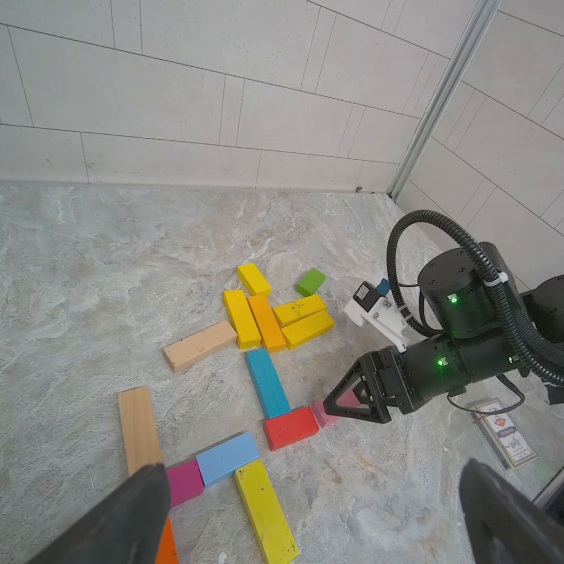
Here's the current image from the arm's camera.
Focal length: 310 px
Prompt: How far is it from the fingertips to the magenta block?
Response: 26.2 centimeters.

